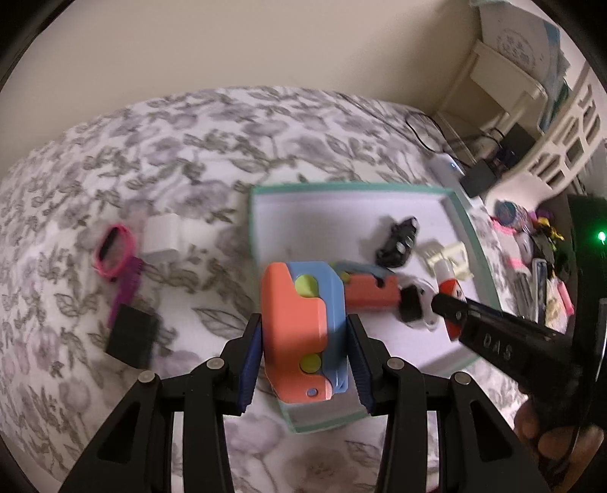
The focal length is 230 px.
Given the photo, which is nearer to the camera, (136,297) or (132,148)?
(136,297)

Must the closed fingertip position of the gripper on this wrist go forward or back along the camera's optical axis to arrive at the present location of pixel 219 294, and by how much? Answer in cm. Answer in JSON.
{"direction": "forward", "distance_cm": 7.9}

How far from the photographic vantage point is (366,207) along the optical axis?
0.275m

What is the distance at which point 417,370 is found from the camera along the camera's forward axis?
0.227ft

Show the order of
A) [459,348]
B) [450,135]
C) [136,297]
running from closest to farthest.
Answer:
[136,297], [459,348], [450,135]

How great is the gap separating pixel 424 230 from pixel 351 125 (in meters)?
0.220

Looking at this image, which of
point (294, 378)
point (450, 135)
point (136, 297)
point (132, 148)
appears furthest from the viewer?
point (450, 135)

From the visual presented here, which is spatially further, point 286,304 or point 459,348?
point 459,348

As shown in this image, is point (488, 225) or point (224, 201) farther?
point (488, 225)

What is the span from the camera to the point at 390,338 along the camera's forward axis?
0.711 ft

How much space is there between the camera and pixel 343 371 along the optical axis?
104 mm

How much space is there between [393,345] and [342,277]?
9.1 cm

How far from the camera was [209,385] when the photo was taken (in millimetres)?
64

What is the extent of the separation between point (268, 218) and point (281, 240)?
0.029 m

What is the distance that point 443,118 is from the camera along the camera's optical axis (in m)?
0.461

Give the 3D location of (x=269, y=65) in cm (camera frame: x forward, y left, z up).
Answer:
(33.7, 6.5, 38.5)

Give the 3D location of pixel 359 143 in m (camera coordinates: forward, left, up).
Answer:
(0.326, -0.089, 0.185)

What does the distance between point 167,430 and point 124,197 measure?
291 mm

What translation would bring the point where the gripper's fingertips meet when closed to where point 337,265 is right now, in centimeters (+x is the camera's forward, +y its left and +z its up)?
(8.8, -3.3, 3.1)

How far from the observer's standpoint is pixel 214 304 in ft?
0.674

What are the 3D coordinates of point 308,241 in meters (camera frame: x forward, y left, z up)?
(0.244, -0.006, 0.020)

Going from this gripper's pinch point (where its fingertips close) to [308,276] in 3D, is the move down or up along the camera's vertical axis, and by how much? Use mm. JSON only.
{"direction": "up", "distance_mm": 28}

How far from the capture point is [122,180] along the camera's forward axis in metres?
0.236

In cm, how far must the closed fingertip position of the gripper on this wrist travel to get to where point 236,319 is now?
9.7

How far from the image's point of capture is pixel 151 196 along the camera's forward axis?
0.236 metres

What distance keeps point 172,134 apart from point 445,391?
414mm

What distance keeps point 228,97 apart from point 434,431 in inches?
23.14
